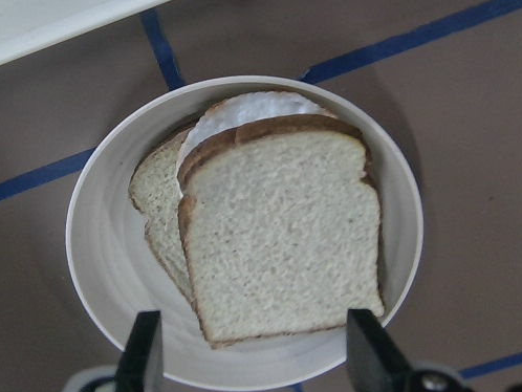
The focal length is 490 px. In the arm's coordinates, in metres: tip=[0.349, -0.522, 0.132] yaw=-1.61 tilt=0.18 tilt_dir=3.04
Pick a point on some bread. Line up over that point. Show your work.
Bread: at (279, 212)
Spot straight below the gripper: (242, 222)
Offset right in the picture ≈ 0.018 m
Offset up in the picture ≈ 0.005 m
Picture right, in the arm's axes = (cos(yaw), sin(yaw)) = (cos(-1.61), sin(-1.61)) = (-0.039, -0.999)
Picture up, in the arm's axes = (-sin(yaw), cos(yaw)) = (0.999, -0.039)
Move = offset right · picture right + offset up · picture up = 0.018 · (-0.039, -0.999) + 0.005 · (0.999, -0.039) = (0.004, -0.018) m
Target = tip + move = (0.349, -0.522) + (0.004, -0.018) = (0.353, -0.540) m
Distance to move = √(0.004² + (-0.018)²) = 0.018 m
Lined up before moving (within 0.02 m)? 0.018 < 0.02, so yes
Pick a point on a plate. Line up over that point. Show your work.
Plate: at (121, 280)
Spot straight below the gripper: (242, 222)
Offset right in the picture ≈ -0.073 m
Offset up in the picture ≈ -0.054 m
Picture right, in the arm's axes = (cos(yaw), sin(yaw)) = (cos(-1.61), sin(-1.61)) = (-0.039, -0.999)
Picture up, in the arm's axes = (-sin(yaw), cos(yaw)) = (0.999, -0.039)
Move = offset right · picture right + offset up · picture up = -0.073 · (-0.039, -0.999) + (-0.054) · (0.999, -0.039) = (-0.051, 0.075) m
Target = tip + move = (0.349, -0.522) + (-0.051, 0.075) = (0.298, -0.447) m
Distance to move = √((-0.051)² + 0.075²) = 0.091 m
Lined up before moving (within 0.02 m)? 0.091 ≥ 0.02, so no
